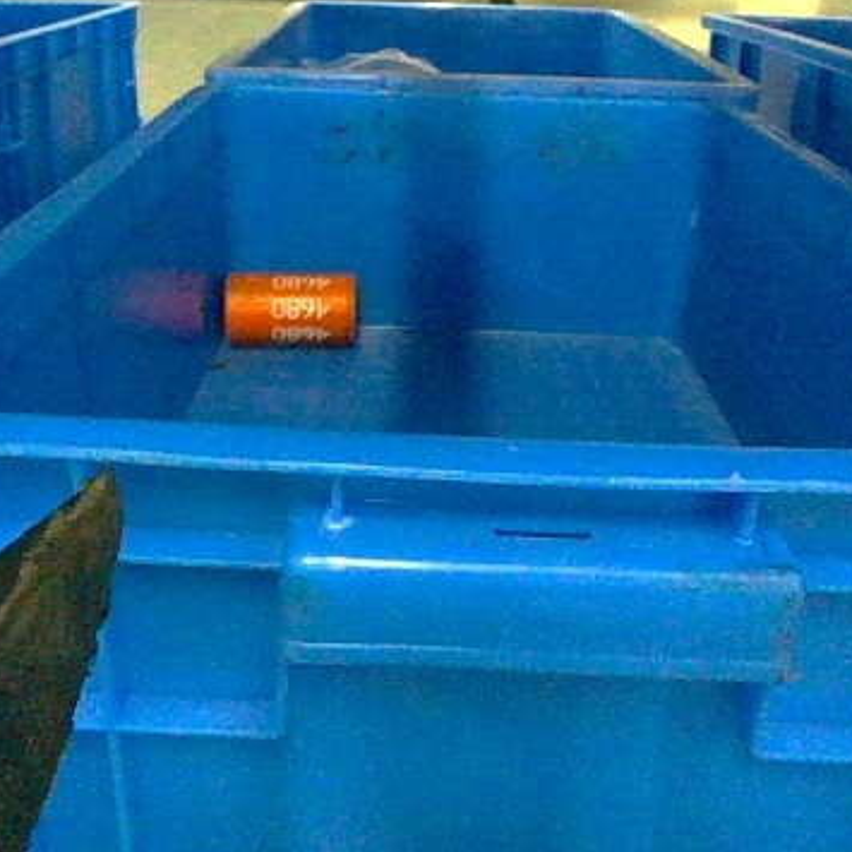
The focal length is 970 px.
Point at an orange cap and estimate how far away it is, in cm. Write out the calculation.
Location: (270, 308)
Edges: (226, 310), (356, 310)
Apparent span = 356 − 226 = 130 px
Real span ≈ 7.8 cm
Distance from the camera = focal length × real span / apparent span = 970 × 7.8 / 130 = 58.2 cm
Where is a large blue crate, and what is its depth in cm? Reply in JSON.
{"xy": [658, 404], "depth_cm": 55.5}
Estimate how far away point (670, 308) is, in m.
0.618
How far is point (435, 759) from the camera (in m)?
0.223
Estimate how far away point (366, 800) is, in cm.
23.0
